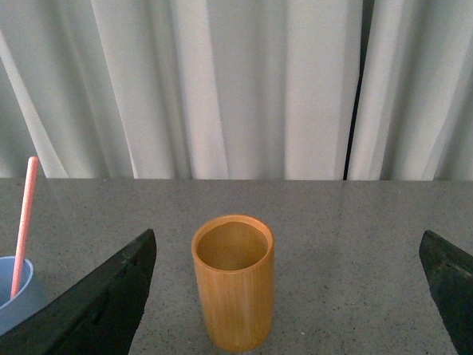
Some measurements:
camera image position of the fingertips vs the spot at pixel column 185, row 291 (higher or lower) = higher
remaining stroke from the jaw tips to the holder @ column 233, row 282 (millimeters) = 117
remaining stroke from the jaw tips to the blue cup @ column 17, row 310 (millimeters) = 110
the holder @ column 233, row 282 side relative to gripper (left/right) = left
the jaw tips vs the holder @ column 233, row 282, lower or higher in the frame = higher
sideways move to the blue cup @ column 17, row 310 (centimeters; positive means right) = -23
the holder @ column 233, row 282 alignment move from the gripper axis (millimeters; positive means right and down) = (-28, 160)
